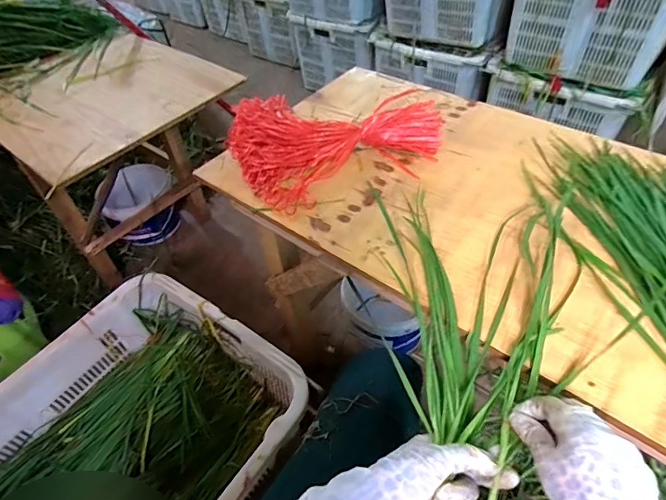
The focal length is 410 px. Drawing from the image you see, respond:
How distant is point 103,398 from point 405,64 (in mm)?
1582

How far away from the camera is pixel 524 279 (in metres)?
0.509

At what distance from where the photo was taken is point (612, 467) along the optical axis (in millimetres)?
316

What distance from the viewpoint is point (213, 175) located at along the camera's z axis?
2.227 feet

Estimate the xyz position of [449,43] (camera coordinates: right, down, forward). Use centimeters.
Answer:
(44.2, -79.0, 161.1)

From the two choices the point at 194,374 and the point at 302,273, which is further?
the point at 194,374

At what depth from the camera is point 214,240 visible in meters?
1.594

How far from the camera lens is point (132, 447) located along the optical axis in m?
0.754

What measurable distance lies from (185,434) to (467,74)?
1553mm

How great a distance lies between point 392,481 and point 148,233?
49.18 inches

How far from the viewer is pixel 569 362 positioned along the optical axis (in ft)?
1.435

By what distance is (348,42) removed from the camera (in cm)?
199.3

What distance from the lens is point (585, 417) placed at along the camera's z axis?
1.156 feet

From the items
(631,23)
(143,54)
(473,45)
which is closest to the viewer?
(143,54)

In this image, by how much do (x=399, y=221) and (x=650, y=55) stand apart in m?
1.165

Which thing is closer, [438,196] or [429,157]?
[438,196]

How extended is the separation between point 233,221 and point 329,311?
645 mm

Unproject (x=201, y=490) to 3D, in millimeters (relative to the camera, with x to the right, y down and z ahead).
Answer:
(-236, 429, 731)

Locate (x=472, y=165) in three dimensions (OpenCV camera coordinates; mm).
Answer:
(220, -135, 668)

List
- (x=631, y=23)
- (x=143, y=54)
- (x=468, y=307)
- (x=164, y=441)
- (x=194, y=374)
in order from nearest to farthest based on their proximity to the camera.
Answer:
(x=468, y=307) < (x=164, y=441) < (x=194, y=374) < (x=143, y=54) < (x=631, y=23)

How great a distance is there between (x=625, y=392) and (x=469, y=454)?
0.181m

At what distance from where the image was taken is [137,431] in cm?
77.3

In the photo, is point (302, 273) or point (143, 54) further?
point (143, 54)
